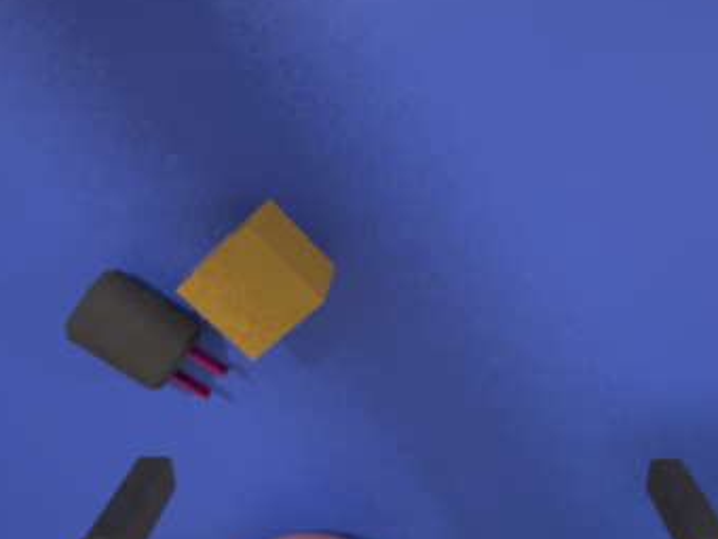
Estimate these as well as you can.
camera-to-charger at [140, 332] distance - 23.7 centimeters
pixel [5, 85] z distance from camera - 23.7 centimeters
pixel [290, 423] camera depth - 27.2 centimeters
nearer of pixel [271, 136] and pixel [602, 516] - pixel [271, 136]
